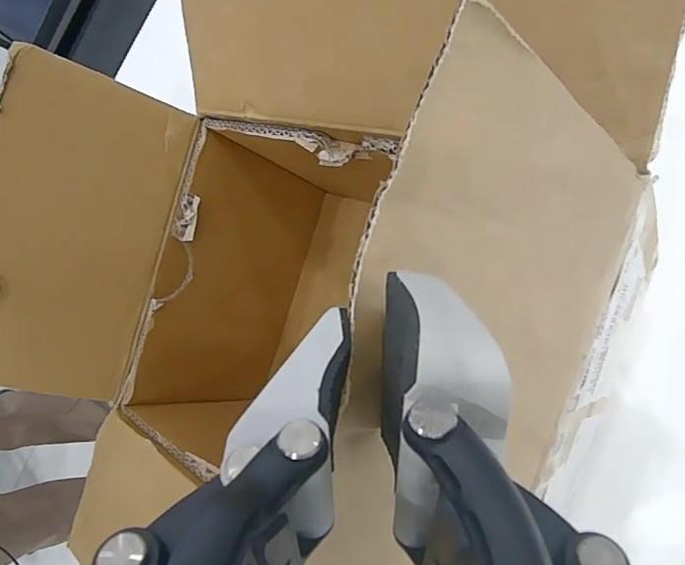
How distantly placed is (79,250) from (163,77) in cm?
34.8

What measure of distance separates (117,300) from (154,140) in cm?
12.1

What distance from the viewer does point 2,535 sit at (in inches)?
33.21

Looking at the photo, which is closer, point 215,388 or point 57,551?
point 215,388

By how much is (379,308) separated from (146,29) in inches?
25.96

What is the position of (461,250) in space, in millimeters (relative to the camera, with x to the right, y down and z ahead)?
(31, -7, 126)

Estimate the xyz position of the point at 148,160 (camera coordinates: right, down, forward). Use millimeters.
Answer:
(-140, -85, 351)

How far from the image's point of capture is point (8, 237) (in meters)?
0.325

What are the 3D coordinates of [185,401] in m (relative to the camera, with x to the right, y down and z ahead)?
(-0.135, 0.104, 0.418)

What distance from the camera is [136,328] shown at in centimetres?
38.0

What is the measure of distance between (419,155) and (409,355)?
5.1 centimetres

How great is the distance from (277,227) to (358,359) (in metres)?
0.323

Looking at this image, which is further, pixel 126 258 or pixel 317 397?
pixel 126 258

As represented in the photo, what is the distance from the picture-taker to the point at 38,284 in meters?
0.340

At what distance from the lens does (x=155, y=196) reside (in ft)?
1.180

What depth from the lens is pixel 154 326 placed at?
386 mm

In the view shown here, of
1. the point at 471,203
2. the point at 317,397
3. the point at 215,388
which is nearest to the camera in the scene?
the point at 317,397

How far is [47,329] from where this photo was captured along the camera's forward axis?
35.0cm

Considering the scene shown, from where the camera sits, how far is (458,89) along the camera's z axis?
0.113 meters

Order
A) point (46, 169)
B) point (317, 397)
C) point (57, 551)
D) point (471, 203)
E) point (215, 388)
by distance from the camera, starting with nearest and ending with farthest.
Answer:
point (317, 397) < point (471, 203) < point (46, 169) < point (215, 388) < point (57, 551)

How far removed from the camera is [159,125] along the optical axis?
34.8 centimetres

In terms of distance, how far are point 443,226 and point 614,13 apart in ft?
0.371

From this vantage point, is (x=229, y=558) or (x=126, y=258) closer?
(x=229, y=558)
